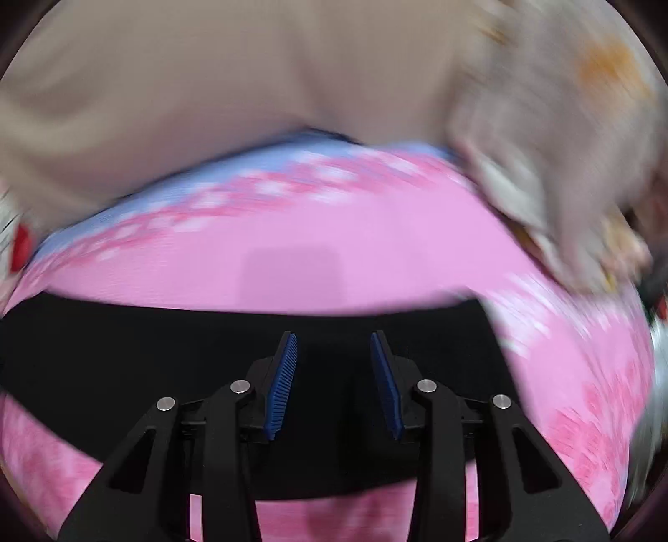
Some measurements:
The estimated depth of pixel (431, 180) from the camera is thirty-one centimetres.
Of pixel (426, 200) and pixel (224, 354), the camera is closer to pixel (224, 354).
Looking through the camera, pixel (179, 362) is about seventeen centimetres away.
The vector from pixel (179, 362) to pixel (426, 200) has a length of thirty centimetres.
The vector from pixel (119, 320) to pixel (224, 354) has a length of fifteen centimetres.
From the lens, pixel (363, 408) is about fourteen centimetres away.
